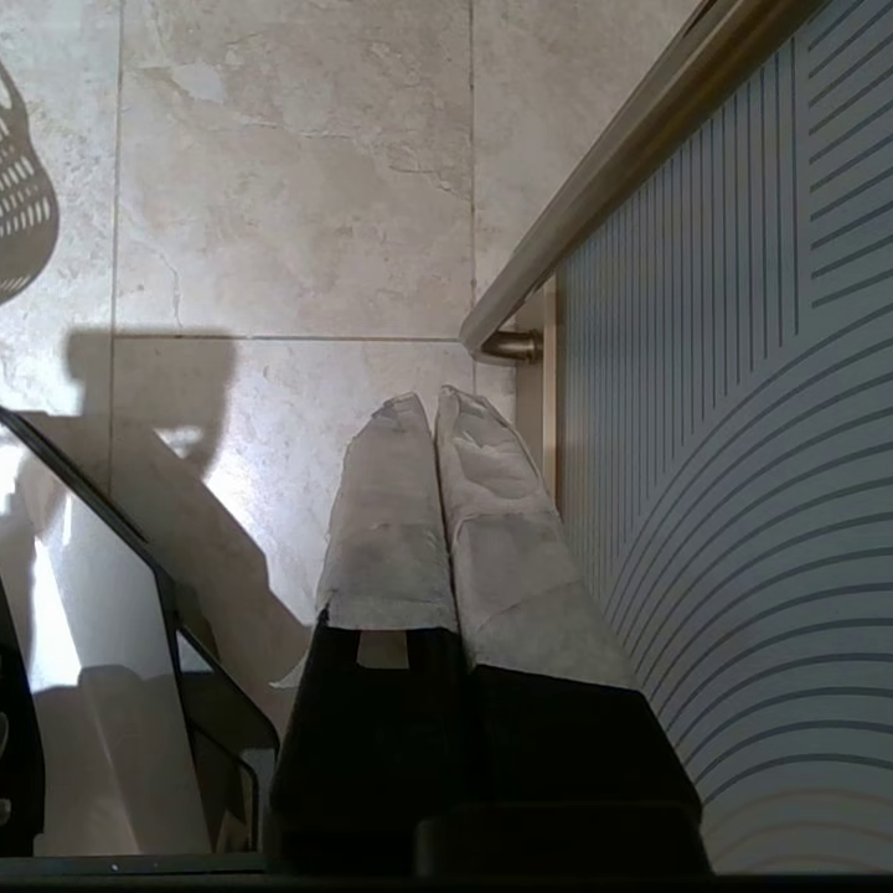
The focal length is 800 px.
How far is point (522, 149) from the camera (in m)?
0.745
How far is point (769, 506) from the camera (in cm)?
32.5
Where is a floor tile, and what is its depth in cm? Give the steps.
Position in the image: (298, 101)
Edges: (120, 168), (469, 168)
Apparent span = 469 - 120 = 349 px
True span: about 32.2 cm
Distance from the camera = focal length * true span / apparent span = 800 * 32.2 / 349 = 73.8 cm
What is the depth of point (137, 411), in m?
0.719
